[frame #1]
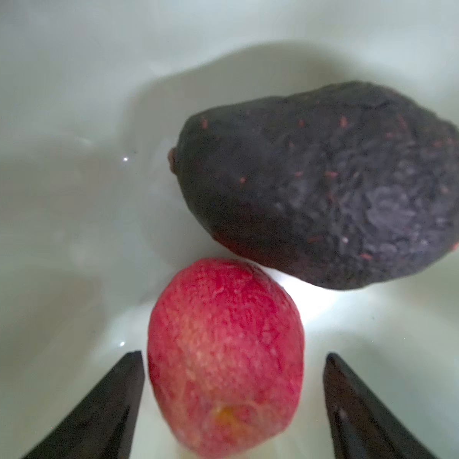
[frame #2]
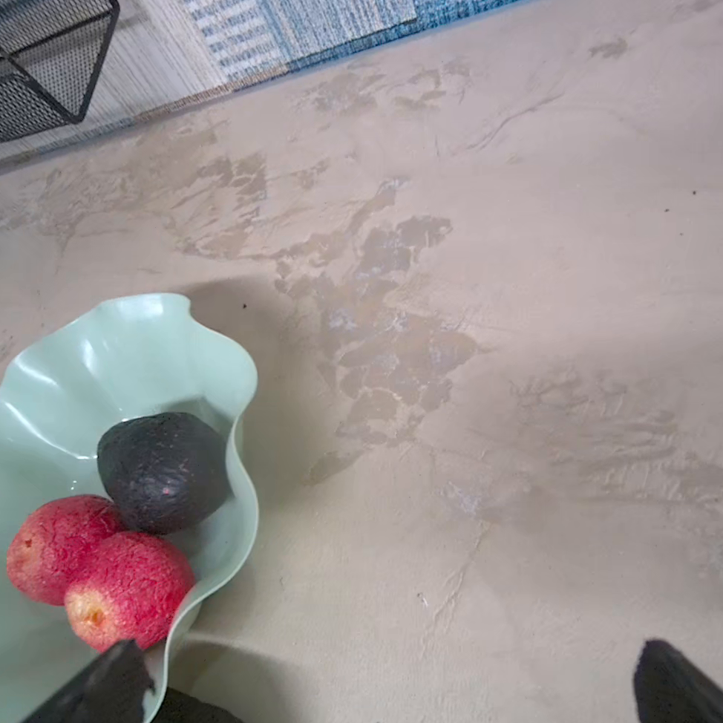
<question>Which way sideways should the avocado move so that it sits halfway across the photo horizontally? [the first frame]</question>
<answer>left</answer>
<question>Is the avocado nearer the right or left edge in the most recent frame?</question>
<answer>left</answer>
